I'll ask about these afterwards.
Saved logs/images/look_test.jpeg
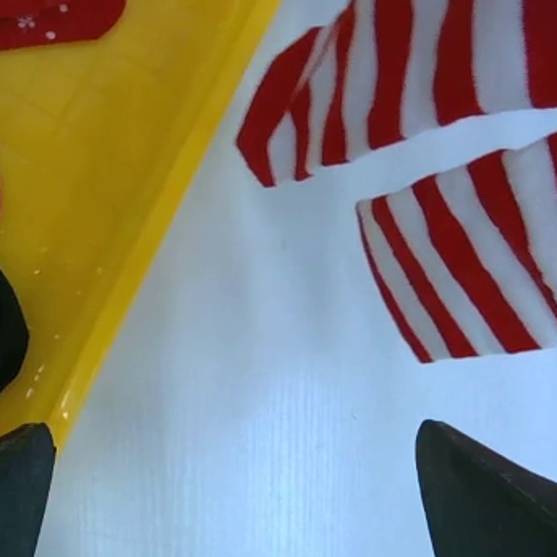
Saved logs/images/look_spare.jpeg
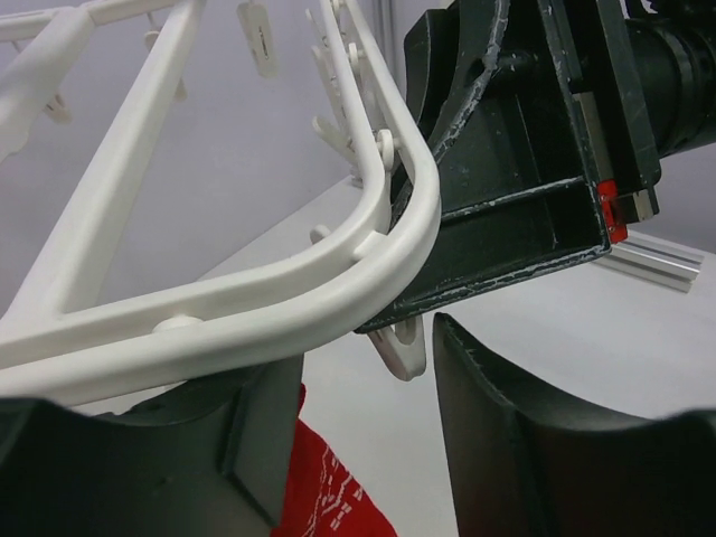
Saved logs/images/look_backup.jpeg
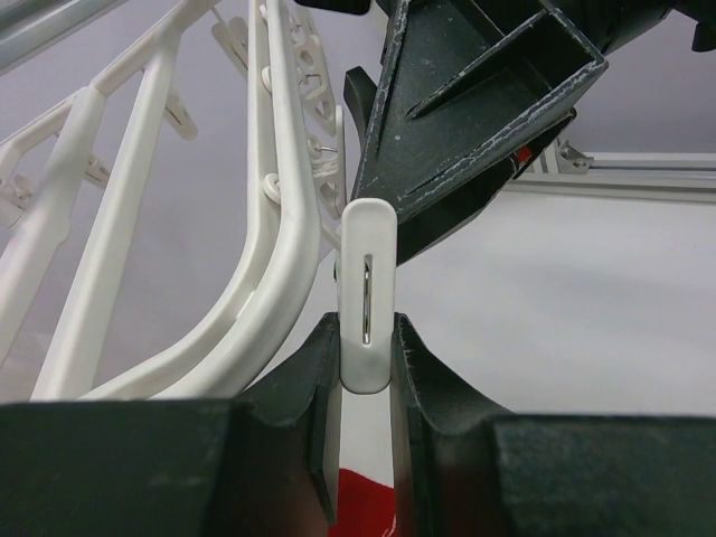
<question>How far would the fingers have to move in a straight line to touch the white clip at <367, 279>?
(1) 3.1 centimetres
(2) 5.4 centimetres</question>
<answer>1</answer>
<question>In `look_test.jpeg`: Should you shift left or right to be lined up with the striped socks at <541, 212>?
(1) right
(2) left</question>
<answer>1</answer>
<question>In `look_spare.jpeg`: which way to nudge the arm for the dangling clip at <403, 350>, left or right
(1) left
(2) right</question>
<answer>2</answer>
